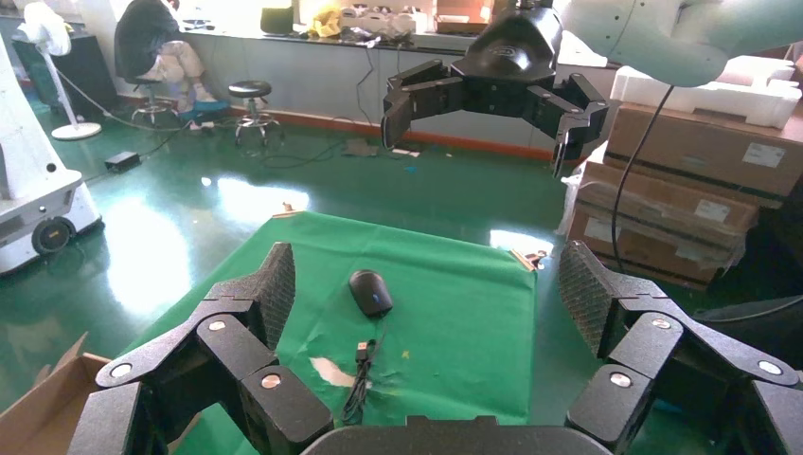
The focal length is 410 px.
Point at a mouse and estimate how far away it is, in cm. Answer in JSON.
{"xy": [368, 291], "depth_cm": 68.5}
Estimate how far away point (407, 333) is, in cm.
64.9
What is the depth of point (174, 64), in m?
2.453
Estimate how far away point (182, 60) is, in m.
2.465
